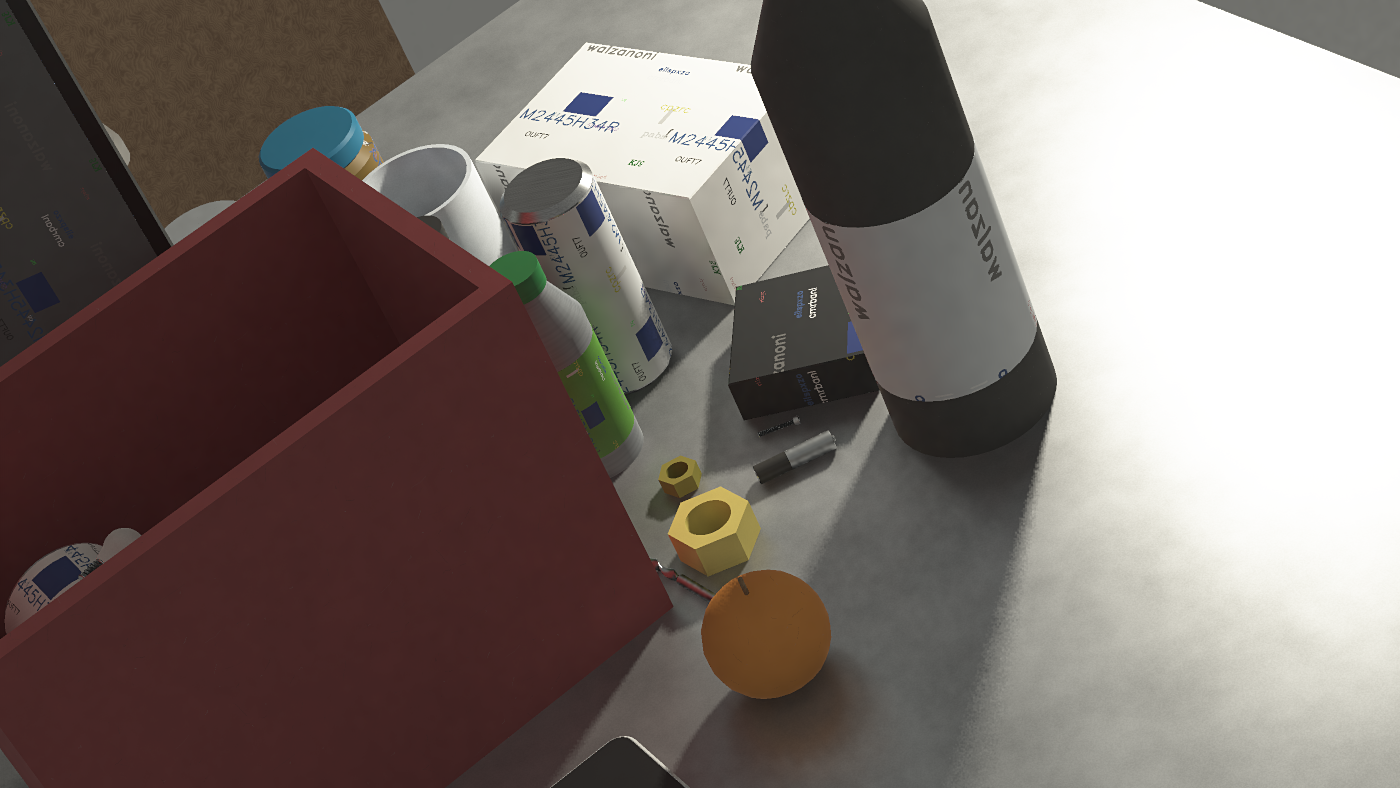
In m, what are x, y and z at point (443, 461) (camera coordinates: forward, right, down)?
(1.339, -0.119, 0.031)

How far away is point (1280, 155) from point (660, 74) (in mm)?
362

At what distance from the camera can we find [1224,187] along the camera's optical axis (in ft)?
5.100

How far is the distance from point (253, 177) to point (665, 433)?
2.024m

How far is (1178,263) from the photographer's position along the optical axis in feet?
4.989

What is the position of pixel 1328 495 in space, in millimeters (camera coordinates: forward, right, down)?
(1358, 296, 48)

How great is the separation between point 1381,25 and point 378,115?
5.135 feet

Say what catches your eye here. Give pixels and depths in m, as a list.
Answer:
- box [794,345]: 1.535 m

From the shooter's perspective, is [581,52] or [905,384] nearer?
[905,384]

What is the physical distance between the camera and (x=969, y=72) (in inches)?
67.55

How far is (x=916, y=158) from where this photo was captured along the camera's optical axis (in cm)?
135.1

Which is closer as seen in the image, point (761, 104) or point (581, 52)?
point (761, 104)

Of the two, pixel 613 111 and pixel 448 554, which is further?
pixel 613 111

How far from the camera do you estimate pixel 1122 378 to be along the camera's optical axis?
4.818 feet

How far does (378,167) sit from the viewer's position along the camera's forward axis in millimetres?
1658

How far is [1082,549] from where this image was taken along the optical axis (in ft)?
4.552

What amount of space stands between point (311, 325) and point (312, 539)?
0.211 metres

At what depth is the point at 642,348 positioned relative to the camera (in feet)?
5.181
